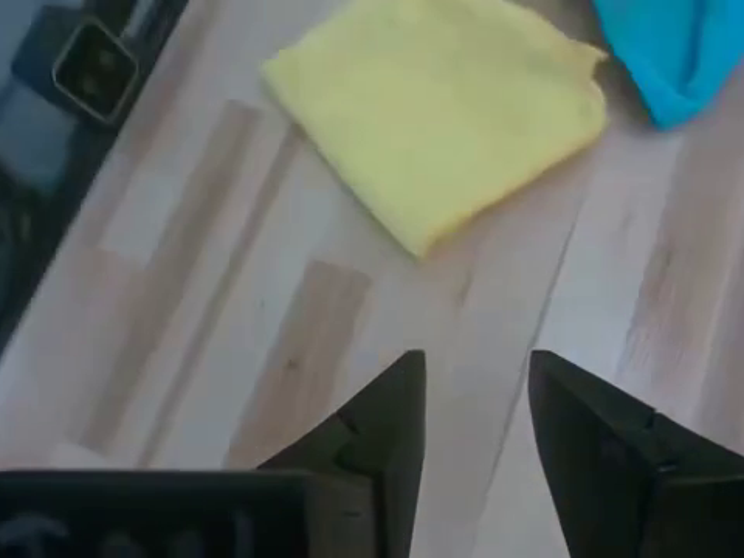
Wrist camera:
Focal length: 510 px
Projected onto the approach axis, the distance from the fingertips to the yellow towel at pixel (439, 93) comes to 20.0 centimeters.
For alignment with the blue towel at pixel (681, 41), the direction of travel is right.
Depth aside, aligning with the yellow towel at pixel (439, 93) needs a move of 0.6 centimeters left and 5.5 centimeters up.
